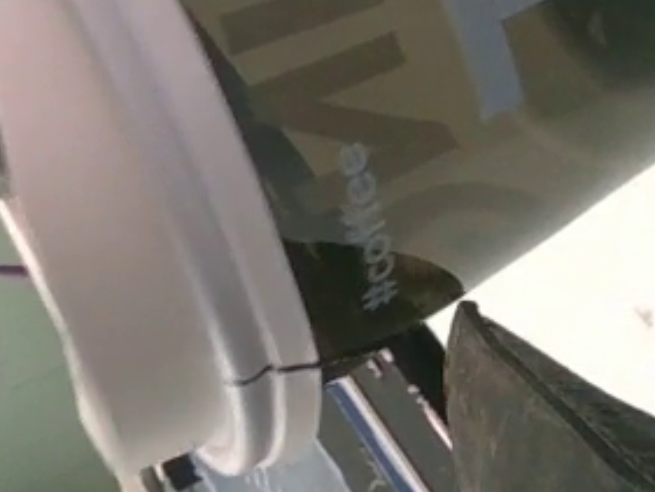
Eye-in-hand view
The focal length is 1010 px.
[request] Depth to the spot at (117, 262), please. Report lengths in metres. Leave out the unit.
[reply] 0.101
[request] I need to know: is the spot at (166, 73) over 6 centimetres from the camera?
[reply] yes
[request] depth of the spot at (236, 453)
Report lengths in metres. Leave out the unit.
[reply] 0.120
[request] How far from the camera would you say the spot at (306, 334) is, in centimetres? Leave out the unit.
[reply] 11.1
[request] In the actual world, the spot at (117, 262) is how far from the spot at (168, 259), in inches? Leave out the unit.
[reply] 0.2
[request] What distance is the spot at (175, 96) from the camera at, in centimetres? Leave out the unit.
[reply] 9.8
